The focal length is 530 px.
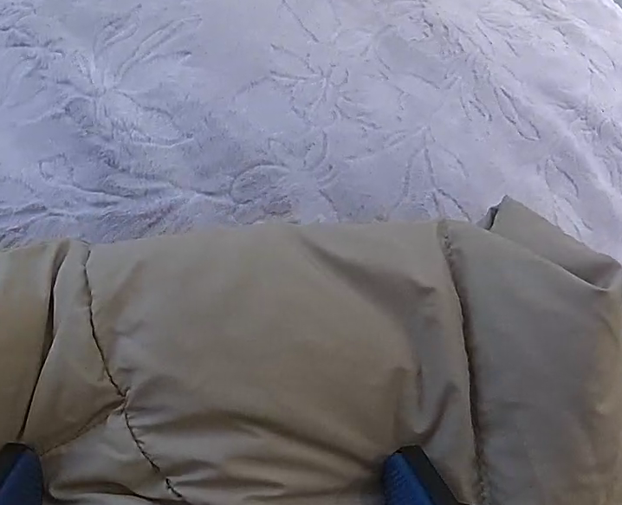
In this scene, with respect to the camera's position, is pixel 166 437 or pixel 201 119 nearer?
pixel 166 437

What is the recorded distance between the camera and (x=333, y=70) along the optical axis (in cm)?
25.8

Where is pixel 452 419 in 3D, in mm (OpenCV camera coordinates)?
(42, 46, 146)

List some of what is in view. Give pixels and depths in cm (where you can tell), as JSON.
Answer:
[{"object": "lilac bed", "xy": [210, 6], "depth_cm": 25.9}, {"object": "beige jacket", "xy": [210, 412]}]

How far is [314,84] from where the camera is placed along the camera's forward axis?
251mm

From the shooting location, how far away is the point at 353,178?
0.765 feet

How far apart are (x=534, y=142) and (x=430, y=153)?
0.075 metres

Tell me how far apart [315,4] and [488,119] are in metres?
0.111

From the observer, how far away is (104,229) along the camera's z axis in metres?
0.193

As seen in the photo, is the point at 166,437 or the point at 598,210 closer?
the point at 166,437

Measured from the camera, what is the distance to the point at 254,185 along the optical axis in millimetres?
220

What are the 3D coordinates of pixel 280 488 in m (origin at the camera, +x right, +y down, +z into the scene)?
(-0.006, 0.060, 0.128)

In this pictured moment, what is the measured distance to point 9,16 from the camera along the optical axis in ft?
0.752

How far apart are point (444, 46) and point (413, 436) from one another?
0.757 feet

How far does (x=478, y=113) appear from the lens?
27.3 cm

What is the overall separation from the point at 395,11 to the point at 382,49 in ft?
0.127

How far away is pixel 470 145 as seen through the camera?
0.856ft

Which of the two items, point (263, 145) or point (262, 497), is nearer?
point (262, 497)
